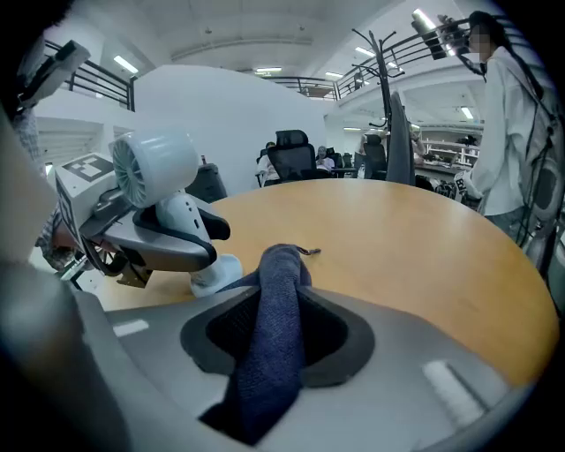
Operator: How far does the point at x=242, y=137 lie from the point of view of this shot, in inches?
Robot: ~82.8 in
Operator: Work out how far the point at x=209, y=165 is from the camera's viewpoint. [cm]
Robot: ~167.1 cm
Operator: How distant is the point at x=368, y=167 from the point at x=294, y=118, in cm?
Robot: ~171.4 cm
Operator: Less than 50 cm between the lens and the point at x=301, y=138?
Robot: no
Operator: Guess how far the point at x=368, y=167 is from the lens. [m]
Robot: ~1.607 m
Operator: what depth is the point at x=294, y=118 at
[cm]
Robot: ~223.1 cm
